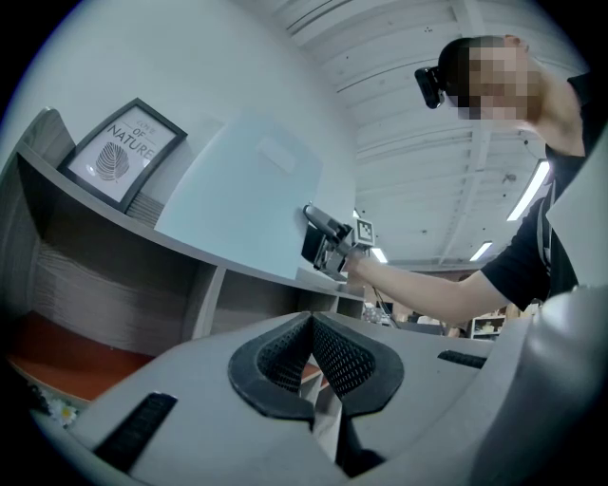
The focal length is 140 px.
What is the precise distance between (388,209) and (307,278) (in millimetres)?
2526

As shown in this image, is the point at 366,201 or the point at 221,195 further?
the point at 366,201

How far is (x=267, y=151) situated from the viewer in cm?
25.2

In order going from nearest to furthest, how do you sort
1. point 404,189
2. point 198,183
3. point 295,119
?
point 198,183 < point 295,119 < point 404,189

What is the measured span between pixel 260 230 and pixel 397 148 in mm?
1886

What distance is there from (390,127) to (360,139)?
35.5 cm

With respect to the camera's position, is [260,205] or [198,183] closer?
[198,183]

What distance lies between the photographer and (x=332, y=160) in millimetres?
703

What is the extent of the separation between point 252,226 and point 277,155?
0.164 metres

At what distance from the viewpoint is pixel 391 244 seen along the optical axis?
144.65 inches

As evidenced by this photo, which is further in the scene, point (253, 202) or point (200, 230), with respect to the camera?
point (253, 202)

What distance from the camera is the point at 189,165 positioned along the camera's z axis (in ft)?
0.719

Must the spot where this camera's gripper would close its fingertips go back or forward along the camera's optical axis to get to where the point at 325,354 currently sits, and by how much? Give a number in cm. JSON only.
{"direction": "back", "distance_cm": 2.6}

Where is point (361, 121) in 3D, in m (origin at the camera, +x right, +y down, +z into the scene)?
(0.565, -1.232, 1.170)

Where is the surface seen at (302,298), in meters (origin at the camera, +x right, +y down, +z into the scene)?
(-0.012, 0.178, 0.429)

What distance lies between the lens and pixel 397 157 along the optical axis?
1423mm

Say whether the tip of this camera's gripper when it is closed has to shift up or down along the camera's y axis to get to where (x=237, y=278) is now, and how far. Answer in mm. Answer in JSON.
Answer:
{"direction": "down", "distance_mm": 30}

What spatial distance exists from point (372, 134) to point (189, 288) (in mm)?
1884

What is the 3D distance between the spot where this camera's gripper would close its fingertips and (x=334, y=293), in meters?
0.277

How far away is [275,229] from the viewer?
0.252 m

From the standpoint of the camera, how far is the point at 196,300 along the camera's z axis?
16.7 centimetres

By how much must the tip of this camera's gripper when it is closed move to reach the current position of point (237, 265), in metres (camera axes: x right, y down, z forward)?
(-0.096, -0.023, 0.060)

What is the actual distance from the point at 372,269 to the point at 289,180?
0.288m

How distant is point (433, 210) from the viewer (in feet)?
6.656

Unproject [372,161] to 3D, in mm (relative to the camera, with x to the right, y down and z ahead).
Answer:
(846, -1019, 1600)

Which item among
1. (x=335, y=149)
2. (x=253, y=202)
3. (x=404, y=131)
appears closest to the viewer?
(x=253, y=202)

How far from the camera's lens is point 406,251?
12.635 ft
